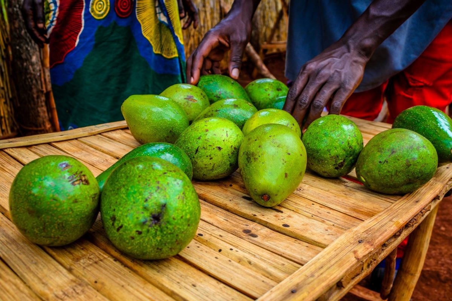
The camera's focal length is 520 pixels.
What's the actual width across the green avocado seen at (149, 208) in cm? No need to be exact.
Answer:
10 cm
